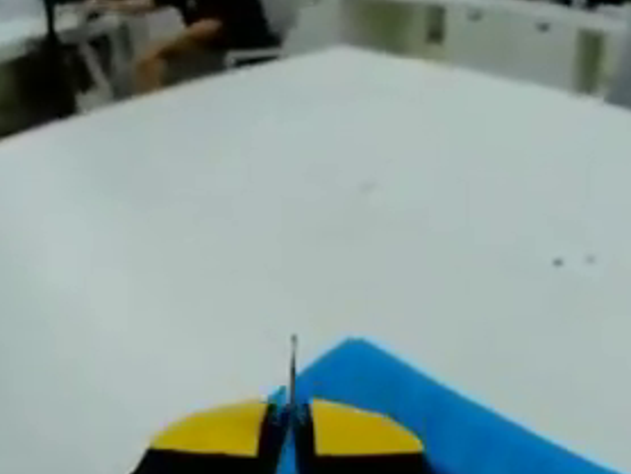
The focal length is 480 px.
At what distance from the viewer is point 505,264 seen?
0.370 m

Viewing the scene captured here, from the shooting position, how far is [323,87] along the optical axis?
0.792 m

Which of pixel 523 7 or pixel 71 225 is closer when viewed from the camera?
pixel 71 225

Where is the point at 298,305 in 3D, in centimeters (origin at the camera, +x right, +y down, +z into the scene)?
(-1.2, 4.8, 33.5)

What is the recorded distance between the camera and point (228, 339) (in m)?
0.305

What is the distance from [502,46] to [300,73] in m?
1.732

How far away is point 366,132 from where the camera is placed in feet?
1.994

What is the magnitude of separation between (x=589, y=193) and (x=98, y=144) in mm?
605

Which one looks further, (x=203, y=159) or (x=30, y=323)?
(x=203, y=159)

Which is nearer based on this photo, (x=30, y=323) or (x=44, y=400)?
(x=44, y=400)

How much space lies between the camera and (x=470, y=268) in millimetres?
367

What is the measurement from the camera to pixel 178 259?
0.375m

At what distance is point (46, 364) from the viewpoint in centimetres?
27.1

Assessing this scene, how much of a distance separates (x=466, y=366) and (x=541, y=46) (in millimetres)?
2224

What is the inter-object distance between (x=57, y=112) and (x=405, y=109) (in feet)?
6.419

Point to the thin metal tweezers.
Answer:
(291, 377)

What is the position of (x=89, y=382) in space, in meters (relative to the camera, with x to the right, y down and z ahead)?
(-0.135, 0.094, 0.264)

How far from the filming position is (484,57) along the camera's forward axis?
2.245m
